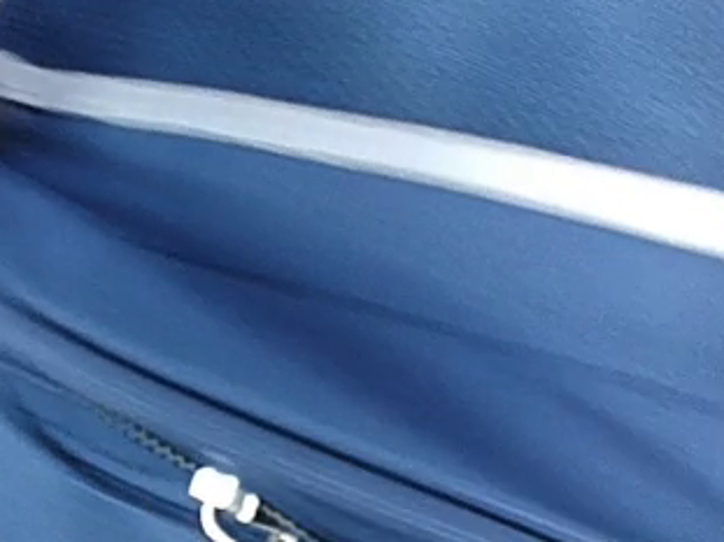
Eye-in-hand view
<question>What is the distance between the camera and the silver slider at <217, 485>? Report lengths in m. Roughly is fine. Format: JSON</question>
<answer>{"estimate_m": 0.10}</answer>
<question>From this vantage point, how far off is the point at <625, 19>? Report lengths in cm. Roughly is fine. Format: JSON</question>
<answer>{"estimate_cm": 11}</answer>
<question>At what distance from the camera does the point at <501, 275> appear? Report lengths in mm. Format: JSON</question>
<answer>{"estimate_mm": 104}</answer>
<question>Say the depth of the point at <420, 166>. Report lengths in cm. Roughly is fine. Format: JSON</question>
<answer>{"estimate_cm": 11}</answer>
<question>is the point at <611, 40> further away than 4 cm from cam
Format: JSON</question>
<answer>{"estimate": true}</answer>
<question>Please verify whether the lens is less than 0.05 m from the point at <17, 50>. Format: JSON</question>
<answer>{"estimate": false}</answer>
